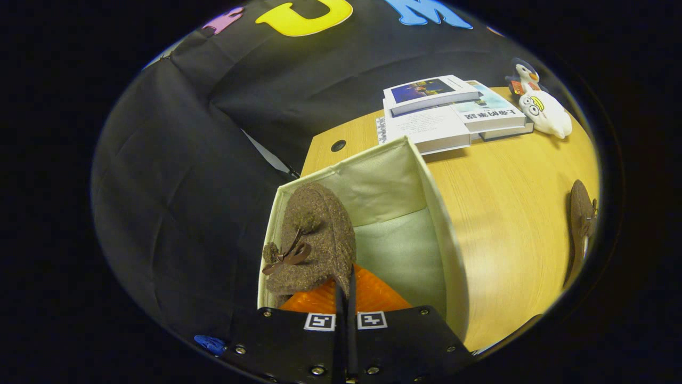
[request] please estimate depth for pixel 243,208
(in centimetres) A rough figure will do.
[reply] 69 centimetres
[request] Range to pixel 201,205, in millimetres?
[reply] 514 millimetres
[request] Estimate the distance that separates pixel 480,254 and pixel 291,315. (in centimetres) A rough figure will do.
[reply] 28 centimetres
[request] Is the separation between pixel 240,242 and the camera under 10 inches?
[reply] no
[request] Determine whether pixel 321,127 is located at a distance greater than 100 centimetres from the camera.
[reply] no
